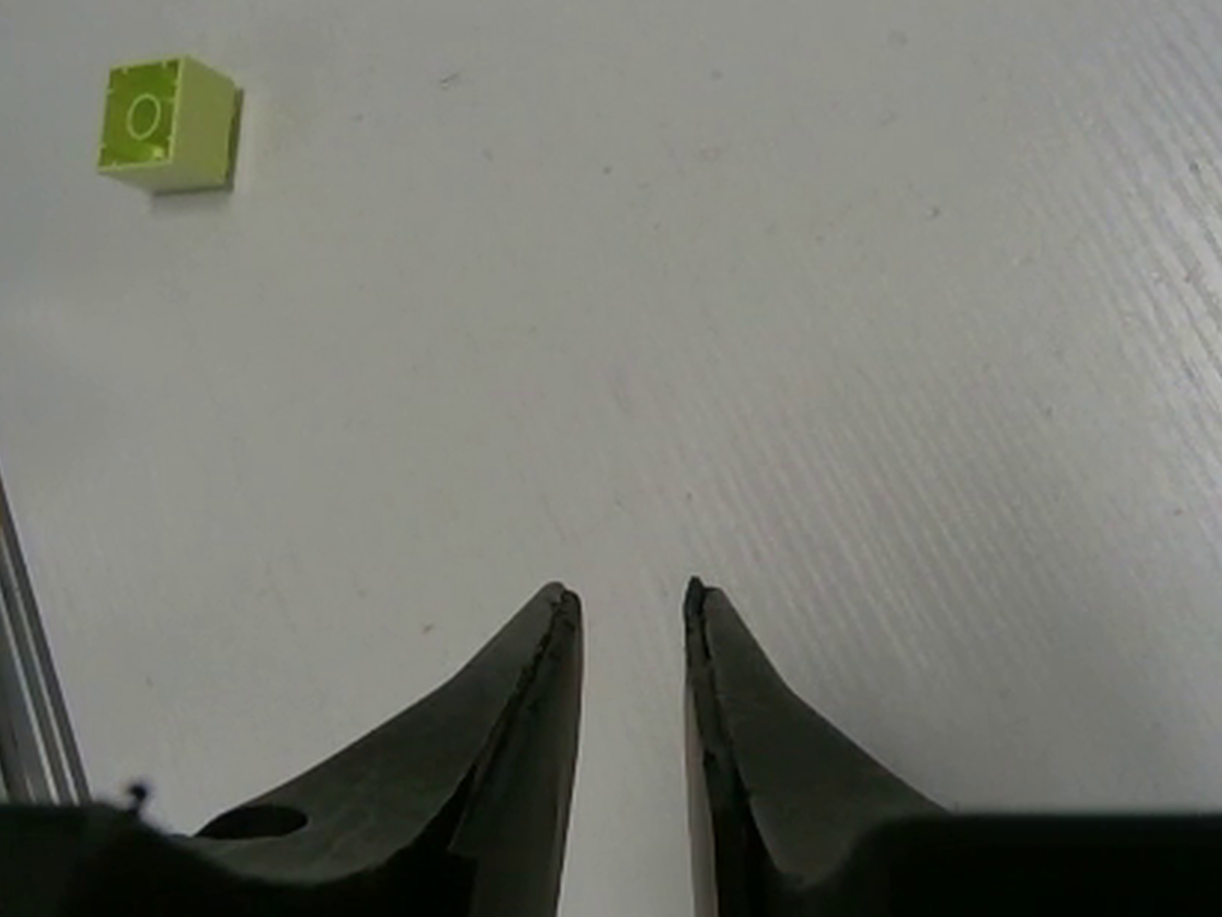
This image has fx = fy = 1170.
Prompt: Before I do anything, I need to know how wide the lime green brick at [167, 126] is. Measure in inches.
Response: 1.5

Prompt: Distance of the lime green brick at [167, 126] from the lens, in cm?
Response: 32.8

